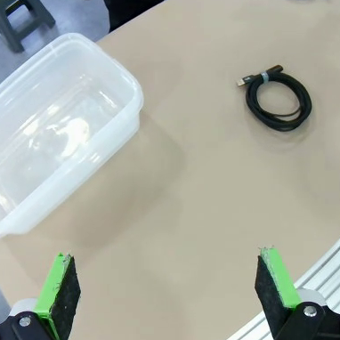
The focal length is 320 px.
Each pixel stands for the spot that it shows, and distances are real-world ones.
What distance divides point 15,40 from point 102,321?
1822mm

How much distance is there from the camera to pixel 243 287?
46.8 cm

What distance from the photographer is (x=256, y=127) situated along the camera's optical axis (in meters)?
0.551

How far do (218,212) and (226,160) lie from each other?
0.292 feet

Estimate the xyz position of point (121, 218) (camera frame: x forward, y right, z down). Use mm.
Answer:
(520, -79, 79)

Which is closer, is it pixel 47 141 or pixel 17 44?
pixel 47 141

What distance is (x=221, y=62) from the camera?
23.66 inches

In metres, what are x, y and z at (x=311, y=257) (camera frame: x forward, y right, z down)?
(0.472, 0.227, 0.140)

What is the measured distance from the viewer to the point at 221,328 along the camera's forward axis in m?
0.450

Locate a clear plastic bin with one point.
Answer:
(128, 90)

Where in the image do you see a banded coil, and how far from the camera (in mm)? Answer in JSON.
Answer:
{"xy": [304, 104], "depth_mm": 536}

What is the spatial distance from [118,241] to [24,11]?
6.599 ft

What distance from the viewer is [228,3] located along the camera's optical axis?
653 mm

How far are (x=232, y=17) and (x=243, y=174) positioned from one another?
35.8 cm

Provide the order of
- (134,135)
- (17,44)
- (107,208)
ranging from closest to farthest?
(107,208)
(134,135)
(17,44)

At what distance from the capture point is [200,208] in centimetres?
51.4

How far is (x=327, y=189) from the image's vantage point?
50.5 centimetres

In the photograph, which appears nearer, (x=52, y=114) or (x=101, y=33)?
(x=52, y=114)

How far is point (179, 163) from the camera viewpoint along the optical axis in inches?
21.28
